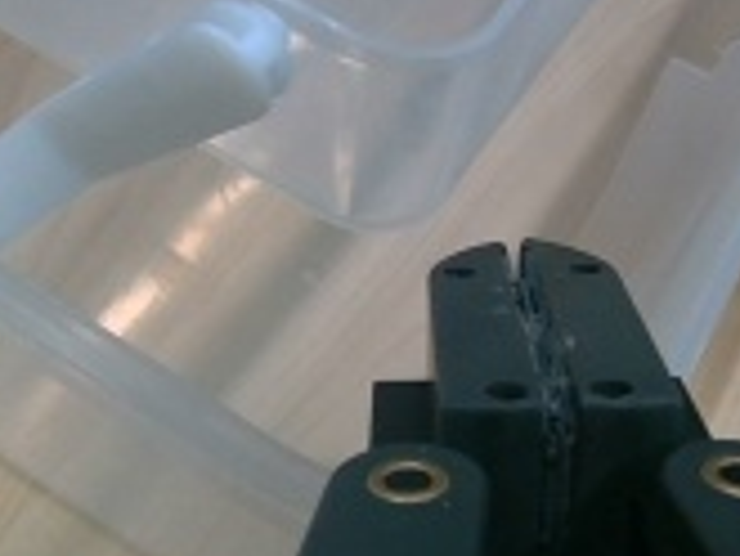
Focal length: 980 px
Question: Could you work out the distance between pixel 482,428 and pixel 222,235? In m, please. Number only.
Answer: 0.164

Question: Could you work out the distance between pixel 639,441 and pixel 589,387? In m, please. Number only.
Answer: 0.007

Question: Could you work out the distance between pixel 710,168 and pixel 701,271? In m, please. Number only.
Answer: 0.034

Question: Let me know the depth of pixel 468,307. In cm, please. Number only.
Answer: 10.9

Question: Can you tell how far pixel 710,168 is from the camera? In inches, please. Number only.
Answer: 5.7

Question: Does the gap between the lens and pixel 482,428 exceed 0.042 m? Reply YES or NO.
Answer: YES

